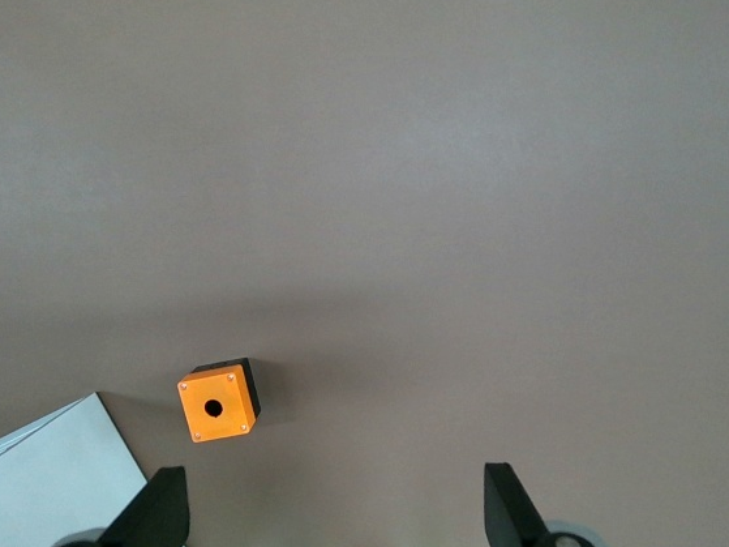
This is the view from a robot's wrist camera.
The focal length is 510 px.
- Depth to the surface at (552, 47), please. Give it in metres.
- 0.59 m.
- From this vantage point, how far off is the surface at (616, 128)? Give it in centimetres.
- 60 cm.
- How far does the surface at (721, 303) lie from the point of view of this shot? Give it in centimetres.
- 63 cm.
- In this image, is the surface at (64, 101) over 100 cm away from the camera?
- No.
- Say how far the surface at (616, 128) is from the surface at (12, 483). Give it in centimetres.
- 75 cm.
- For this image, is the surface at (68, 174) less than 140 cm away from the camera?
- Yes.
